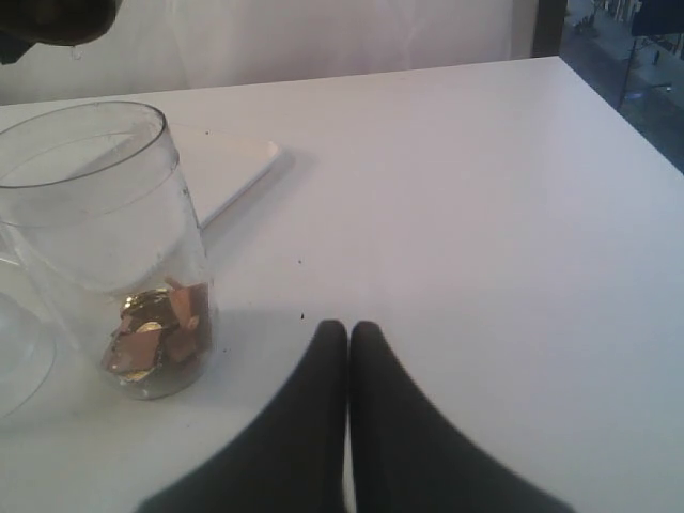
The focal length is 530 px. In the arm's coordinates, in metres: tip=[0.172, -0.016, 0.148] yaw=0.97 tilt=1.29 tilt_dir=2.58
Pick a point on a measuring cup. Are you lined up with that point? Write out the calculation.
Measuring cup: at (102, 214)
Where the gripper would land if it went straight down: below the image
Error right in the image ≈ -0.103 m
Error up in the image ≈ 0.106 m
Image right, in the arm's axes = (cos(yaw), sin(yaw)) = (cos(0.97), sin(0.97)) = (0.565, 0.825)
Image up, in the arm's axes = (-sin(yaw), cos(yaw)) = (-0.825, 0.565)
Move = error right × image right + error up × image up = -0.103 × (0.565, 0.825) + 0.106 × (-0.825, 0.565) = (-0.146, -0.025) m
New position = tip + move = (0.172, -0.016) + (-0.146, -0.025) = (0.026, -0.041) m
Length of the move = √((-0.146)² + (-0.025)²) = 0.148 m
Lined up (within 0.02 m)? 0.148 ≥ 0.02, so no
